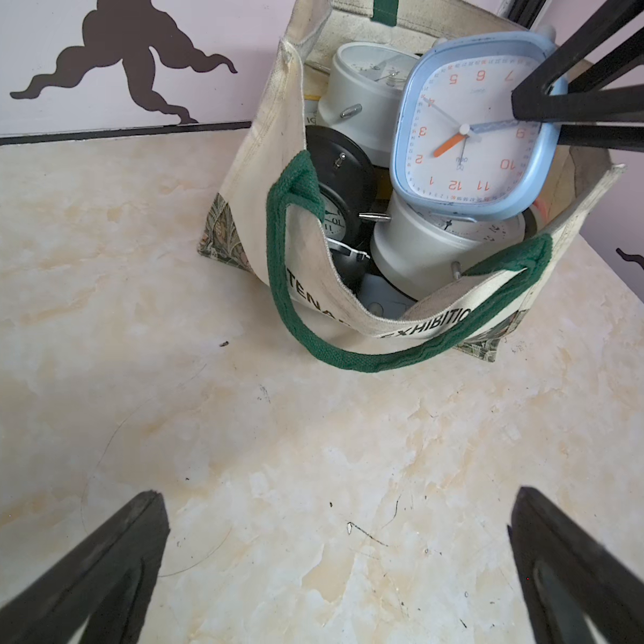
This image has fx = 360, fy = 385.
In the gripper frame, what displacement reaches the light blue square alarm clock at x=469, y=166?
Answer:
Right 8.2 centimetres, then up 6.2 centimetres, then forward 16.6 centimetres.
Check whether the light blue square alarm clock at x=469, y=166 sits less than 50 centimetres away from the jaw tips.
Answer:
Yes.
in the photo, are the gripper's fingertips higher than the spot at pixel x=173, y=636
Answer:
Yes.
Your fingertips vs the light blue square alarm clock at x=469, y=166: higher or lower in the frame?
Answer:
Lower.
